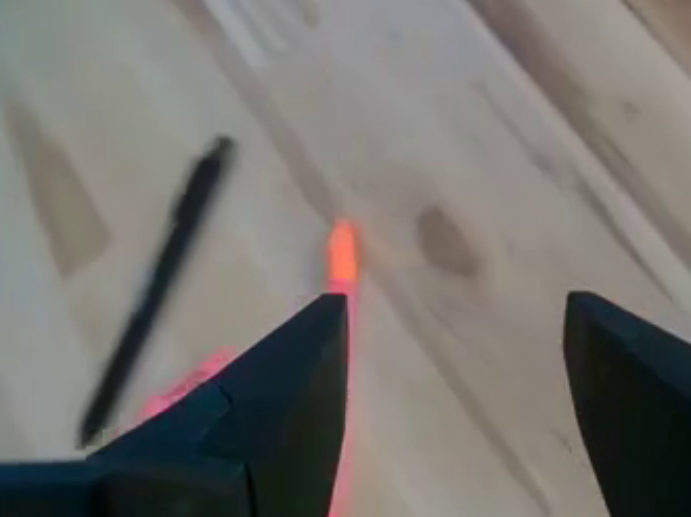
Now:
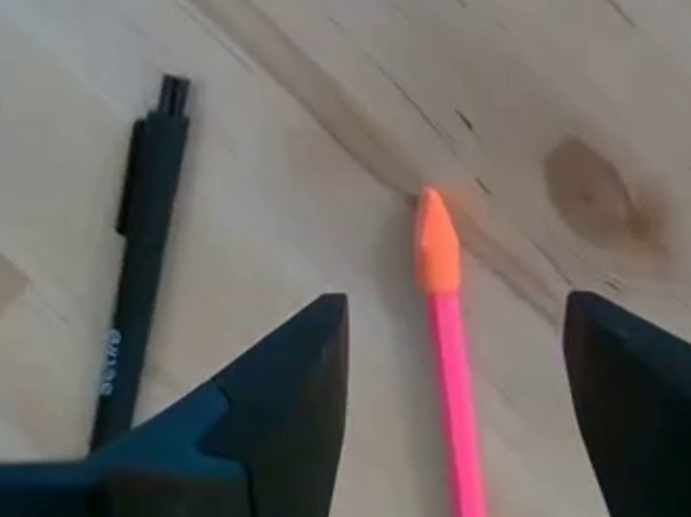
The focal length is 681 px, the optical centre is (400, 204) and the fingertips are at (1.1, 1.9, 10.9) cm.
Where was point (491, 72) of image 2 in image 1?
[394, 162]
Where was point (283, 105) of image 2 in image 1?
[277, 165]
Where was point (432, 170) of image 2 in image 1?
[351, 212]
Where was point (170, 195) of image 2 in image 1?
[201, 205]
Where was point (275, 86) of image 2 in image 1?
[276, 154]
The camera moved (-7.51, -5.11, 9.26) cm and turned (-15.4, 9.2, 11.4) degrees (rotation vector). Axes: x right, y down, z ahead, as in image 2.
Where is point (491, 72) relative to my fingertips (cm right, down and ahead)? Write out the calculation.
In image 1: (394, 162)
Lens distortion: small
With the camera's turn undone = (394, 162) rotated by (15.4, -9.2, -11.4) degrees = (252, -17)
Disparity in x = 252 − 491 = -239 px
Pixels from centre = 252 − 400 = -148 px
Depth = (focal length × move right − pixels from centre × move ahead) ÷ disparity = (681 × (-7.51) − (-148) × 9.26) ÷ (-239) = (-5114.31 − (-1370.48)) ÷ (-239) = -3743.83 ÷ (-239) = 15.7 cm
Right of the camera = (x − centre x) × depth ÷ focal length = (491 − 400) × 15.7 ÷ 681 = 2.1 cm
Down from the camera = (y − centre y) × depth ÷ focal length = (72 − 204) × 15.7 ÷ 681 = -3.0 cm
From the fingertips = (right, down, depth) − fingertips = (2.1, -3.0, 15.7) − (1.1, 1.9, 10.9) = (1.0, -4.9, 4.8) cm
Is that point where the fingertips would close? no
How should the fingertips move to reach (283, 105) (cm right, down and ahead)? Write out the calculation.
In image 1: (277, 165)
Lens distortion: small
With the camera's turn undone = (277, 165) rotated by (15.4, -9.2, -11.4) degrees = (125, 8)
Disparity in x = 125 − 283 = -158 px
Pixels from centre = 125 − 400 = -275 px
Depth = (focal length × move right − pixels from centre × move ahead) ÷ disparity = (681 × (-7.51) − (-275) × 9.26) ÷ (-158) = (-5114.31 − (-2546.5)) ÷ (-158) = -2567.81 ÷ (-158) = 16.3 cm
Right of the camera = (x − centre x) × depth ÷ focal length = (283 − 400) × 16.3 ÷ 681 = -2.8 cm
Down from the camera = (y − centre y) × depth ÷ focal length = (105 − 204) × 16.3 ÷ 681 = -2.4 cm
From the fingertips = (right, down, depth) − fingertips = (-2.8, -2.4, 16.3) − (1.1, 1.9, 10.9) = (-3.9, -4.3, 5.4) cm
Is that point where the fingertips would close? no
